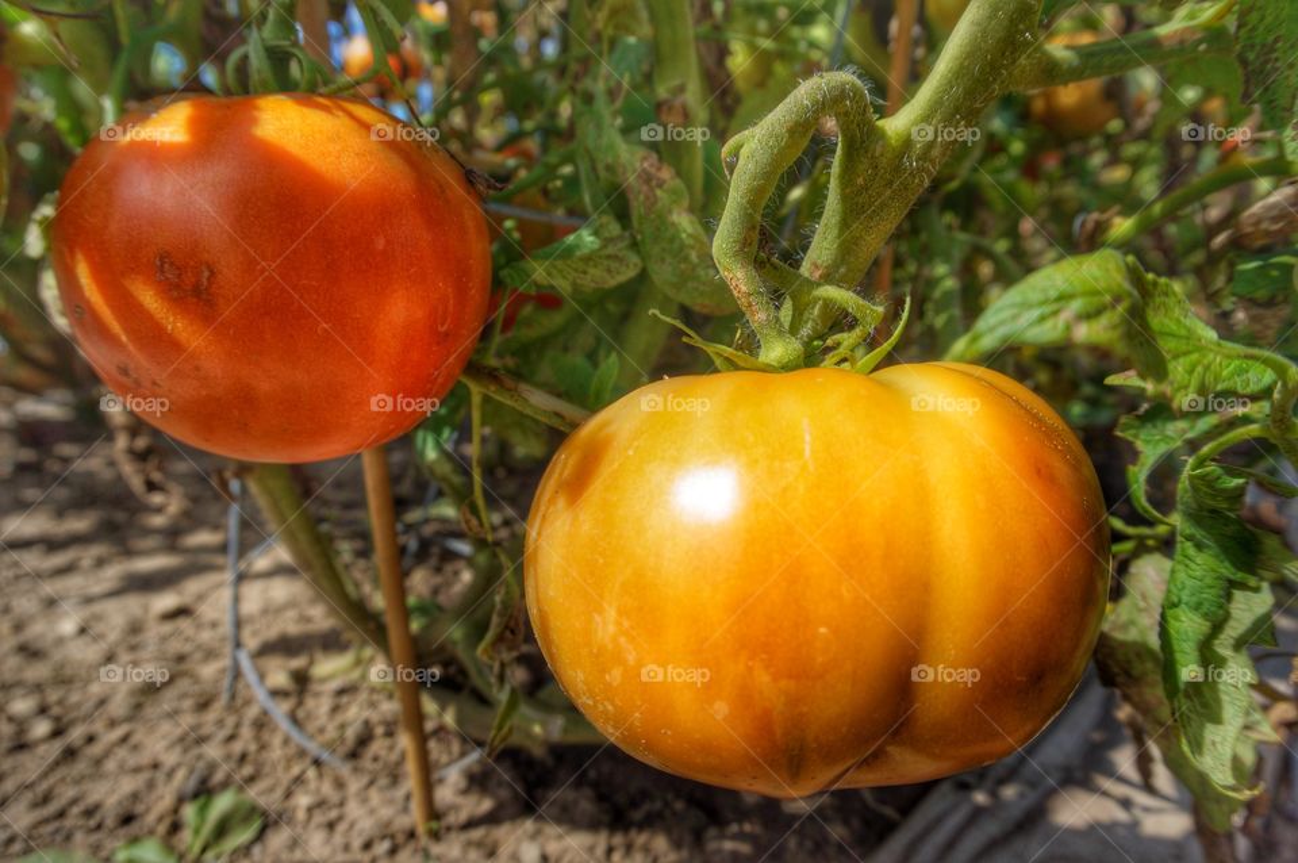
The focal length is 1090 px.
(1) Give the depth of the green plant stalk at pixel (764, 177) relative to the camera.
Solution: The camera is separated from the green plant stalk at pixel (764, 177) by 18.0 cm.
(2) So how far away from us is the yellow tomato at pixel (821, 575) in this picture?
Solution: Seen from the camera, the yellow tomato at pixel (821, 575) lies at a depth of 17.0 cm.
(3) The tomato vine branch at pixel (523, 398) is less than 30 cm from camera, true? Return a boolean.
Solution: true
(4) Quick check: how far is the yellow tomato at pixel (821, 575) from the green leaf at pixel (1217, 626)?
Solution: Measured in 3D, the distance from the yellow tomato at pixel (821, 575) to the green leaf at pixel (1217, 626) is 8.4 cm.
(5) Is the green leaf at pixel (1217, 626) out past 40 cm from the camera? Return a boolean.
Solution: false
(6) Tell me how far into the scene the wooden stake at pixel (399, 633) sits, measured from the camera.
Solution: The estimated depth of the wooden stake at pixel (399, 633) from the camera is 30.9 cm.
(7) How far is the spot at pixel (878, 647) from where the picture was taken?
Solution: Looking through the camera, the spot at pixel (878, 647) is about 17.3 cm away.
